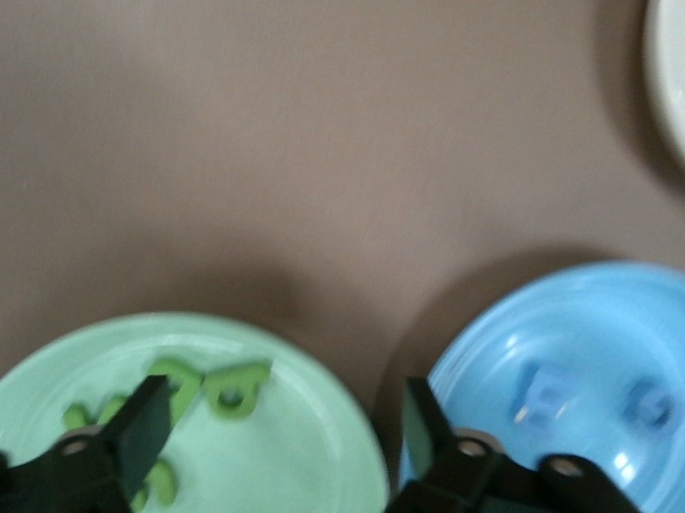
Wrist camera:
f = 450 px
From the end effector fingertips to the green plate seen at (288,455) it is 7.6 cm.
